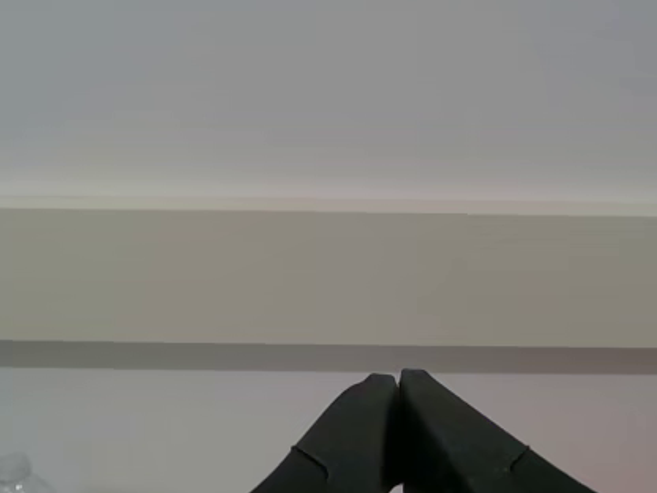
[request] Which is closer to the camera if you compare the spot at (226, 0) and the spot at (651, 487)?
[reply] spot at (226, 0)
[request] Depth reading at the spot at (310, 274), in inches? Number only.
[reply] 16.4
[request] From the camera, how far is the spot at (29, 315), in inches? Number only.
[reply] 16.8
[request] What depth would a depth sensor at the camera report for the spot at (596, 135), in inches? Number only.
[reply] 16.1
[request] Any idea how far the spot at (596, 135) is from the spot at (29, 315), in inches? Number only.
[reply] 15.8
